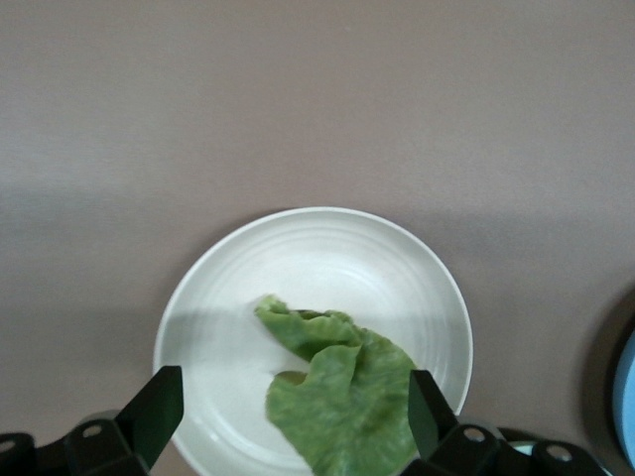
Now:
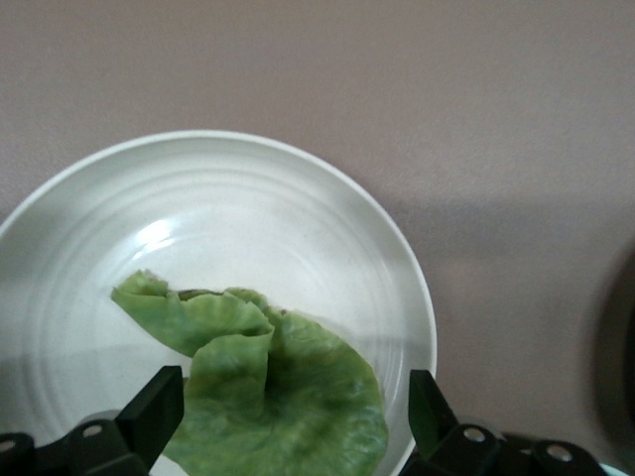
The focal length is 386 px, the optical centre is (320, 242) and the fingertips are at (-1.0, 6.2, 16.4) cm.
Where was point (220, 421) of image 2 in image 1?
[316, 403]
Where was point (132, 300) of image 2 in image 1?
[269, 317]
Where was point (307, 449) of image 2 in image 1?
[373, 427]
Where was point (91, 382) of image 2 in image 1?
[227, 369]
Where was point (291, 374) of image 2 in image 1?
[368, 373]
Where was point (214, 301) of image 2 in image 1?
[325, 322]
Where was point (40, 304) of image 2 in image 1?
[200, 314]
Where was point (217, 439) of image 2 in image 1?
[312, 416]
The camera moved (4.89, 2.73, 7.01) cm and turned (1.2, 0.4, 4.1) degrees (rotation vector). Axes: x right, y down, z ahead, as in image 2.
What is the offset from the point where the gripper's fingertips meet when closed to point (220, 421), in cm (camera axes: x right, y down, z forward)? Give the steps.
In image 1: (316, 403)
Lens distortion: small
With the camera's turn undone = (316, 403) rotated by (-1.2, -0.4, -4.1) degrees = (325, 413)
Shift in x = 325 - 220 = 105 px
Pixels from centre = 325 - 320 = 5 px
Depth = (focal length · move right - pixels from centre · move ahead) / shift = (386 · 4.89 - 5 · 7.01) / 105 = (1887.54 - 35.05) / 105 = 1852.49 / 105 = 17.6 cm
Right of the camera = (x - centre x) · depth / focal length = (220 - 320) · 17.6 / 386 = -4.6 cm
Down from the camera = (y - centre y) · depth / focal length = (421 - 242) · 17.6 / 386 = 8.2 cm
From the fingertips = (right, down, depth) - fingertips = (-4.6, 8.2, 17.6) - (-1.0, 6.2, 16.4) = (-3.6, 2.0, 1.2) cm
Between the fingers? no
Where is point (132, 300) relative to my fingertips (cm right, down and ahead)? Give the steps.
In image 1: (269, 317)
Lens distortion: small
With the camera's turn undone = (269, 317) rotated by (-1.2, -0.4, -4.1) degrees = (272, 329)
Shift in x = 272 - 132 = 140 px
Pixels from centre = 272 - 320 = -48 px
Depth = (focal length · move right - pixels from centre · move ahead) / shift = (386 · 4.89 - (-48) · 7.01) / 140 = (1887.54 - (-336.48)) / 140 = 2224.02 / 140 = 15.9 cm
Right of the camera = (x - centre x) · depth / focal length = (132 - 320) · 15.9 / 386 = -7.7 cm
Down from the camera = (y - centre y) · depth / focal length = (300 - 242) · 15.9 / 386 = 2.4 cm
From the fingertips = (right, down, depth) - fingertips = (-7.7, 2.4, 15.9) - (-1.0, 6.2, 16.4) = (-6.7, -3.8, -0.5) cm
Between the fingers? no
